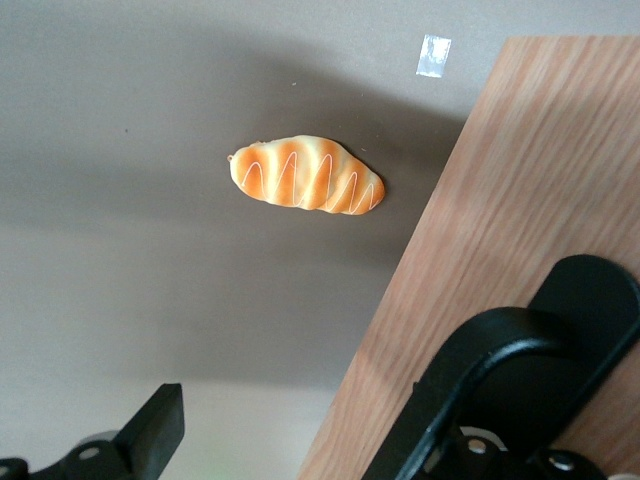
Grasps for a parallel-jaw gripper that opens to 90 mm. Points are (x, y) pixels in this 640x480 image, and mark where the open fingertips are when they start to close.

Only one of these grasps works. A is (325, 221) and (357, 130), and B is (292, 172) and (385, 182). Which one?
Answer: A

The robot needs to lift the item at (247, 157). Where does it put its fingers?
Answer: [[302, 212], [322, 123]]

